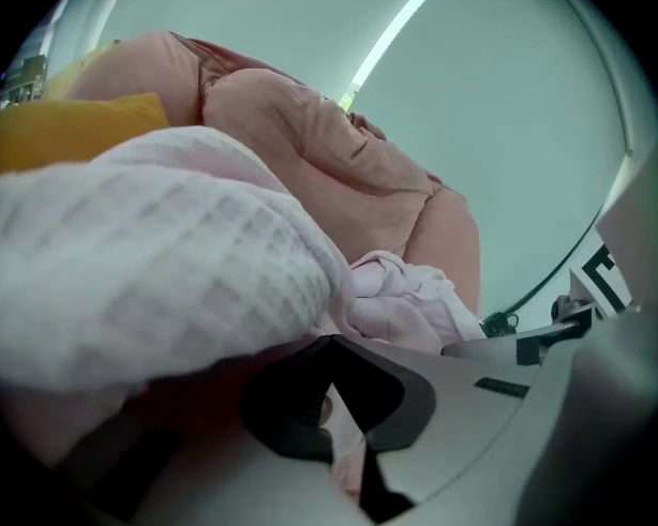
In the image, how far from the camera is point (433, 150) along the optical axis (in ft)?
1.262

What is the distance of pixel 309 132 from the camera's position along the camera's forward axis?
141 mm

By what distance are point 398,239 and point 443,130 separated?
1.375 feet

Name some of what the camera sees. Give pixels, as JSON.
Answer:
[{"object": "waffle-textured cloth", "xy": [144, 268]}]

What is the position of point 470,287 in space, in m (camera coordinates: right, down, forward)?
(0.264, 0.047, 0.245)

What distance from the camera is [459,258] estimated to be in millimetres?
253

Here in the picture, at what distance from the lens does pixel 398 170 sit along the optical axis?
0.653 feet

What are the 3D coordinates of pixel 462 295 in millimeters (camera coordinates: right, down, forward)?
(241, 59, 243)

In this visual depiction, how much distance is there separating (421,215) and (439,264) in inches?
3.89

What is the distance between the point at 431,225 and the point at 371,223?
0.152 meters

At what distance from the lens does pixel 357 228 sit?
20.6cm

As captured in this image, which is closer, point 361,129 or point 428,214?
point 361,129

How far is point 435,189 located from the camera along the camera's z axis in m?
0.277

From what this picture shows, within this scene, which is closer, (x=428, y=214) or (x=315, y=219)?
(x=315, y=219)

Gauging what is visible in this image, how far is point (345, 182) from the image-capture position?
0.182 m

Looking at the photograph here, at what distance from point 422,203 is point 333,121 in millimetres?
205

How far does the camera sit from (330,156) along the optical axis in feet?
0.521

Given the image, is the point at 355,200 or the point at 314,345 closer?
the point at 314,345
